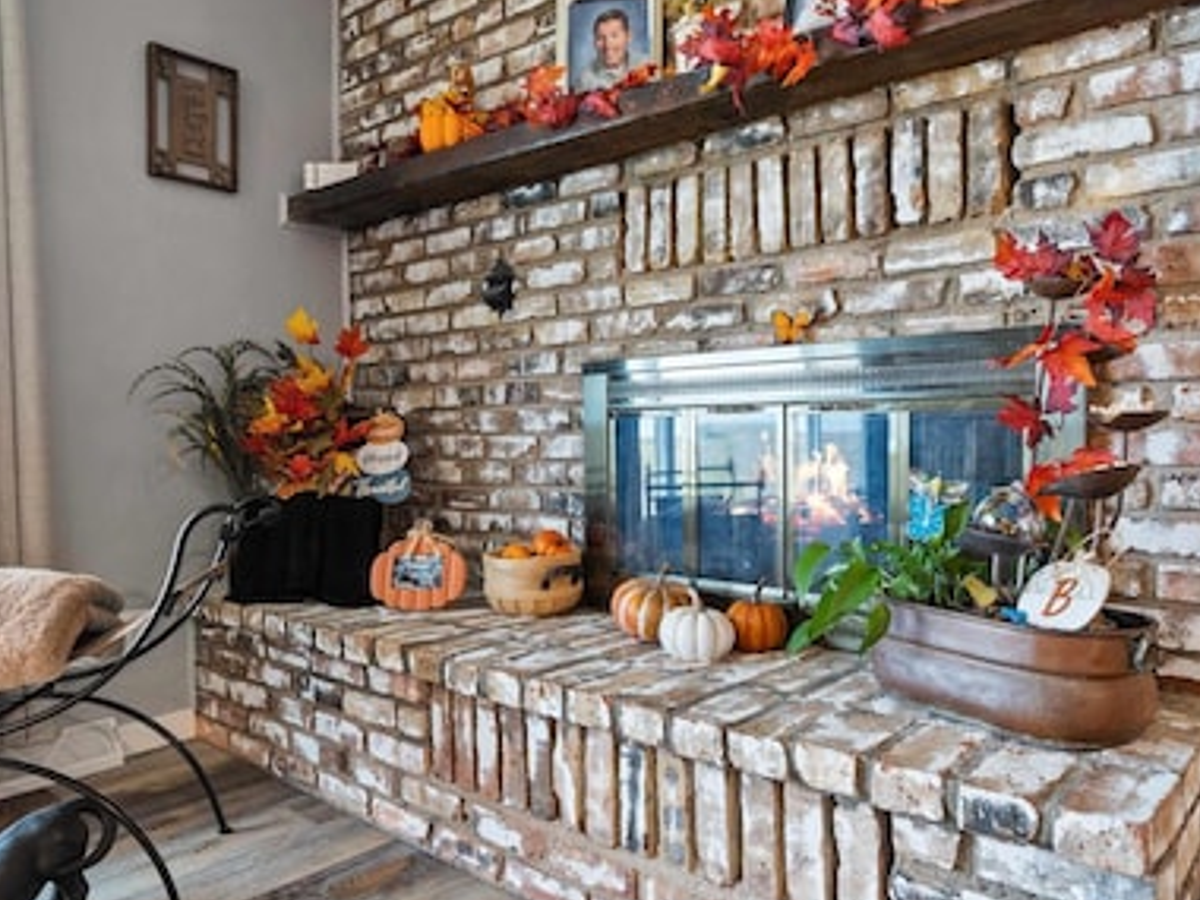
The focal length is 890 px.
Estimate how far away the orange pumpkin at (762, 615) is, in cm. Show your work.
Edge pixels: (758, 585), (758, 654)
True span ≈ 14.4 cm
Span in the image = 654 − 585 = 69 px
Distance from the camera = focal length × true span ÷ span in the image = 890 × 14.4 ÷ 69 = 185.7 cm
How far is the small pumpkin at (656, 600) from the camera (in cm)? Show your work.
Edge pixels: (610, 601), (698, 601)
True span ≈ 19.3 cm
Span in the image = 698 − 610 = 88 px
Distance from the camera = focal length × true span ÷ span in the image = 890 × 19.3 ÷ 88 = 195.2 cm
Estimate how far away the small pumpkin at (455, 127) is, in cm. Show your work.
Edge pixels: (417, 127), (483, 127)
True span ≈ 18.6 cm
Span in the image = 483 − 417 = 66 px
Distance from the camera = focal length × true span ÷ span in the image = 890 × 18.6 ÷ 66 = 250.8 cm
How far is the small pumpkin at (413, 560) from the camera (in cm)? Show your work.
Edge pixels: (370, 570), (468, 569)
True span ≈ 25.4 cm
Span in the image = √((468 − 370)² + (570 − 569)²) = 98 px
Distance from the camera = focal length × true span ÷ span in the image = 890 × 25.4 ÷ 98 = 230.7 cm
